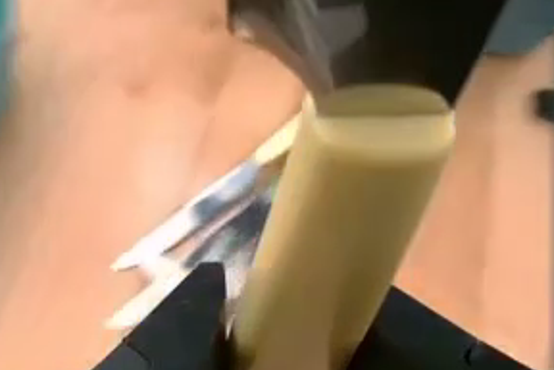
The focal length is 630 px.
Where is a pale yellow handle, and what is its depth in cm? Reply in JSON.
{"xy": [374, 141], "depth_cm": 5.9}
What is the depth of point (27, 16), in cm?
43.5
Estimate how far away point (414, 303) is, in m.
0.09
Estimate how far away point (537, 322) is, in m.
0.36
